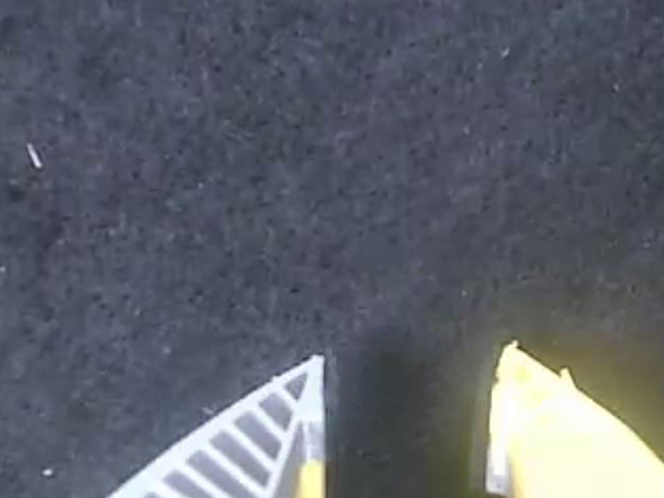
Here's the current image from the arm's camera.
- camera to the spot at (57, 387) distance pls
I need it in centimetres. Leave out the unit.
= 13
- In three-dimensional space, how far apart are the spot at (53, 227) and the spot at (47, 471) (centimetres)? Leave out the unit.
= 3
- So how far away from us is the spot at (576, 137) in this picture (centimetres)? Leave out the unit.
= 13
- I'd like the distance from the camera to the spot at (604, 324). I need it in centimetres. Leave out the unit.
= 13
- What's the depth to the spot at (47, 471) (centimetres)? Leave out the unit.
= 13
